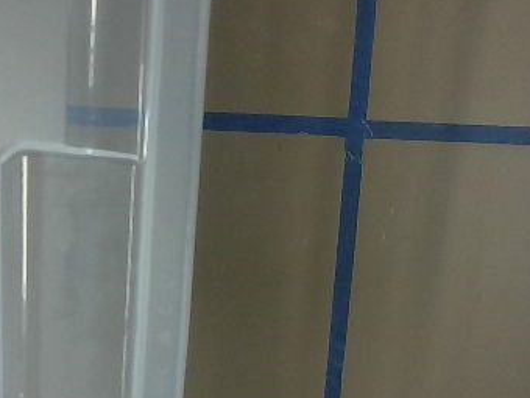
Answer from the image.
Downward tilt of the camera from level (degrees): 73
